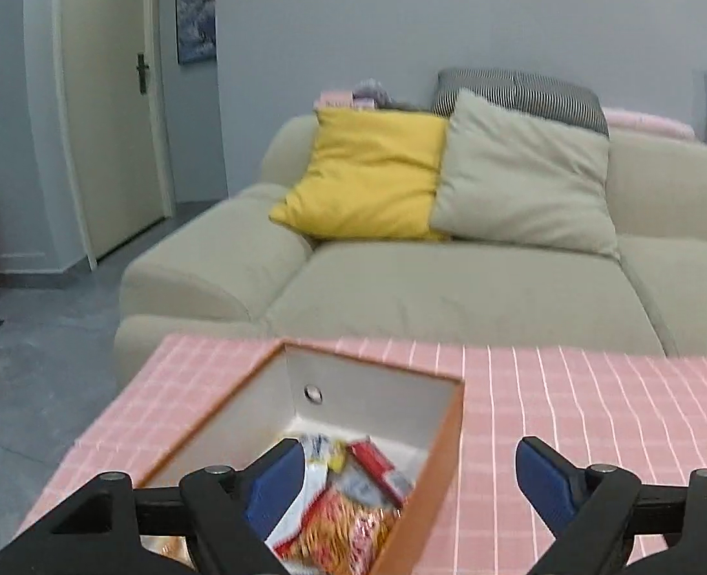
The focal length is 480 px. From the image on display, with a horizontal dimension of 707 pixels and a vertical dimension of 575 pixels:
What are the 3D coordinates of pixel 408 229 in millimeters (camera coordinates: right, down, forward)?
(122, -133, 1088)

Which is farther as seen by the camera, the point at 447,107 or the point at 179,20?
the point at 179,20

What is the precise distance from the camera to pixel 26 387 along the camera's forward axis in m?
1.372

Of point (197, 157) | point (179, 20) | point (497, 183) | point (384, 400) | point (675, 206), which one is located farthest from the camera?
point (197, 157)

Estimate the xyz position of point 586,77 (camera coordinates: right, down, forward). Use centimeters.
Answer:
(70.9, -68.5, 129.6)

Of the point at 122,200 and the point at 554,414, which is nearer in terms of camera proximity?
the point at 554,414

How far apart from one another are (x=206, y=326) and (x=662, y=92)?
4.877ft

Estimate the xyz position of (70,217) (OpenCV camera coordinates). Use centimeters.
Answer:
(-143.0, -37.7, 211.8)

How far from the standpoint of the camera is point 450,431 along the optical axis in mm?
433

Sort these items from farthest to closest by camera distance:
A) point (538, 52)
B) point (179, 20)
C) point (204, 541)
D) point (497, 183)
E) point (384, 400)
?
1. point (179, 20)
2. point (538, 52)
3. point (497, 183)
4. point (384, 400)
5. point (204, 541)

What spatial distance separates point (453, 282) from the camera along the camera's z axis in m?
0.906

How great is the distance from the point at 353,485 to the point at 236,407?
14.5 centimetres

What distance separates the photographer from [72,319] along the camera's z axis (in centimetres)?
178.4

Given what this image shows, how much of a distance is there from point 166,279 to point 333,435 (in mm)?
515

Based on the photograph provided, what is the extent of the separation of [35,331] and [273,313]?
4.789 feet

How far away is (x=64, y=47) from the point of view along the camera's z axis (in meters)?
1.882

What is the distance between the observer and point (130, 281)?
3.011ft

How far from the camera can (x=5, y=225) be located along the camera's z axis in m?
2.064

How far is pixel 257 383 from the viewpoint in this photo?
51.0cm

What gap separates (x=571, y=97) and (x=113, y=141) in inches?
92.26

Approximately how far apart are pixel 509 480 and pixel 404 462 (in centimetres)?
11.9

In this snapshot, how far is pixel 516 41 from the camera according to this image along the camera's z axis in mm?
1308

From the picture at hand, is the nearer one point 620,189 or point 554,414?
point 554,414
